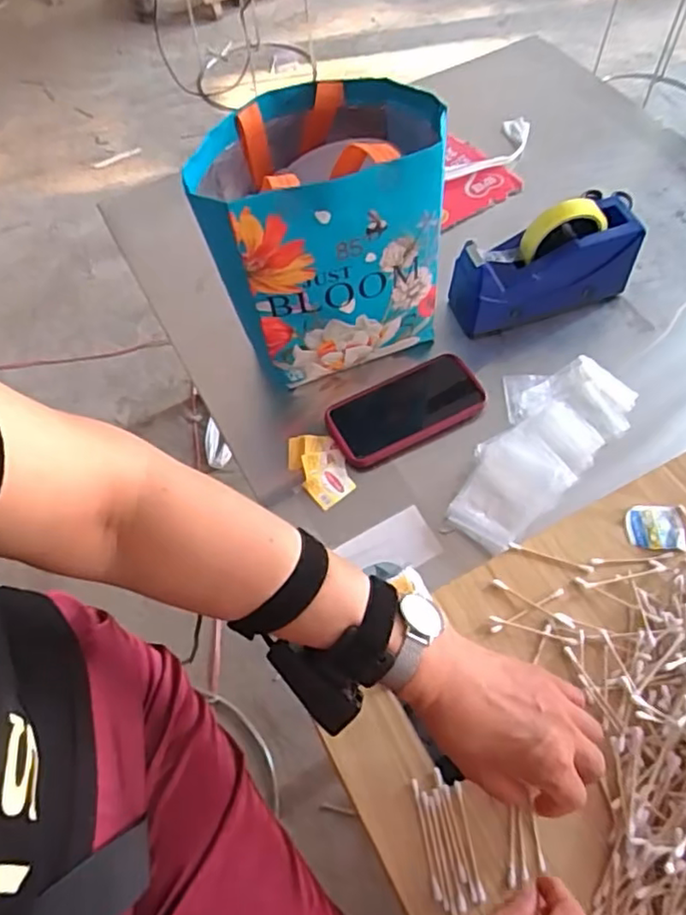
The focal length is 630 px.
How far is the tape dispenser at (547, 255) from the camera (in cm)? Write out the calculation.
Opposite edges: (449, 308), (645, 227)
Real size: about 24.3 cm
Size in pixels = sqrt((645 - 449)^2 + (308 - 227)^2) = 212 px
Distance from the camera = focal length * real size / size in pixels = 630 * 24.3 / 212 = 72.2 cm
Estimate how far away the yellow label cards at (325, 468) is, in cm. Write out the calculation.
Opposite edges: (290, 437), (339, 502)
Real size: about 8.7 cm
Size in pixels = sqrt((339 - 290)^2 + (502 - 437)^2) = 81 px
Distance from the camera = focal length * real size / size in pixels = 630 * 8.7 / 81 = 67.7 cm
